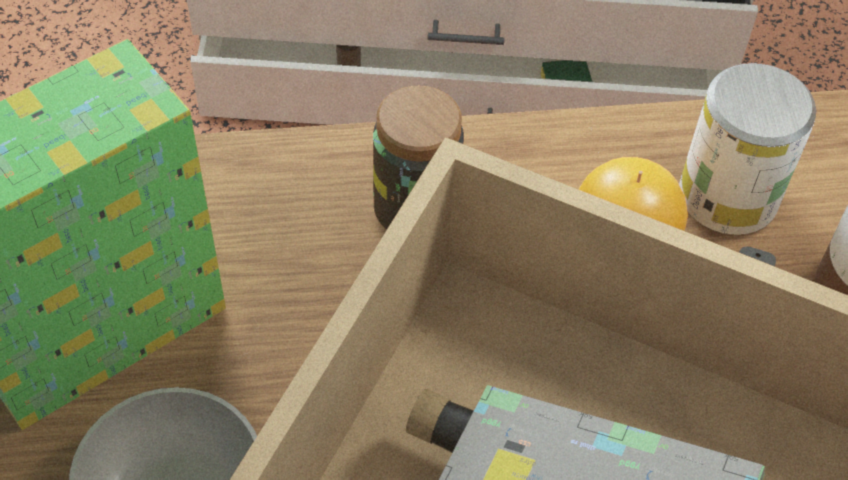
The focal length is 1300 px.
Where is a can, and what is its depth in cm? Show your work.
Position in the image: (746, 147)
Edges: (719, 232), (774, 67)
Apparent size = sqrt((774 - 719)^2 + (232 - 67)^2) = 174 px
Actual size: about 12.5 cm
Depth = focal length * actual size / apparent size = 1300 * 12.5 / 174 = 93.4 cm
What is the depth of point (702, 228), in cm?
95.3
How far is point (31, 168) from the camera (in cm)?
70.4
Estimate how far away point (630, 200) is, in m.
0.88
